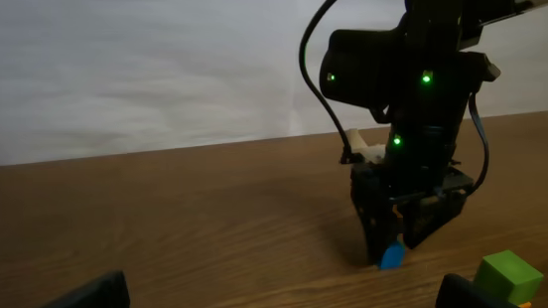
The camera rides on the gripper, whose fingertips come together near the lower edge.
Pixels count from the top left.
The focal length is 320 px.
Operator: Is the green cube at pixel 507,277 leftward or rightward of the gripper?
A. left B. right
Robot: B
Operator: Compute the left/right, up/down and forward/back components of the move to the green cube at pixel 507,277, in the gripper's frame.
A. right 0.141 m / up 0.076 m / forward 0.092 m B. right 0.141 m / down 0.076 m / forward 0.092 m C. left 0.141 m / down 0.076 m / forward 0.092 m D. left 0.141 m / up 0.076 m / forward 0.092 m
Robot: B
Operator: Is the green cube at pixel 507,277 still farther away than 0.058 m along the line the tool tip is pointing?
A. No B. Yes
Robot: B
